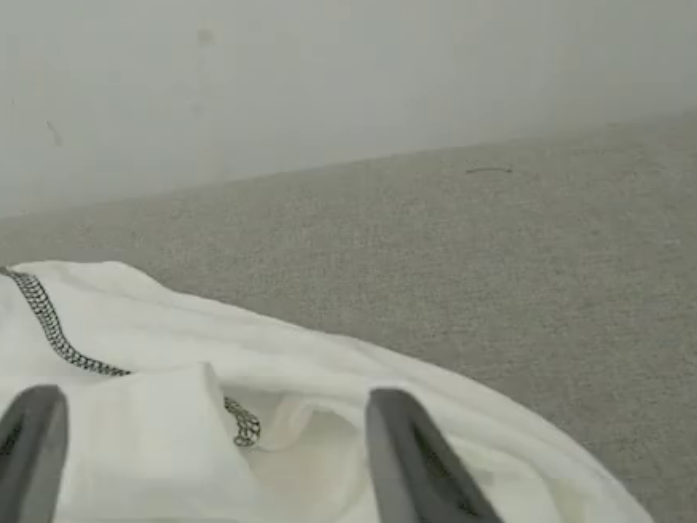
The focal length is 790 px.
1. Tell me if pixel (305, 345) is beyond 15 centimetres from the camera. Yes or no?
Yes
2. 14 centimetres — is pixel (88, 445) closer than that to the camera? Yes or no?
No
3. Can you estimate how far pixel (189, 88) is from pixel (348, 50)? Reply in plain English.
Approximately 11 centimetres.
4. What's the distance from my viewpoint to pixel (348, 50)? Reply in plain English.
Pixel (348, 50) sits about 53 centimetres away.
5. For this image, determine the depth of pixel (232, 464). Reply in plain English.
It's 21 centimetres away.
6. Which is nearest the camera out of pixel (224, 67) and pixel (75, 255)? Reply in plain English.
pixel (75, 255)
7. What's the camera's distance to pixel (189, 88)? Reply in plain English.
Estimated at 54 centimetres.
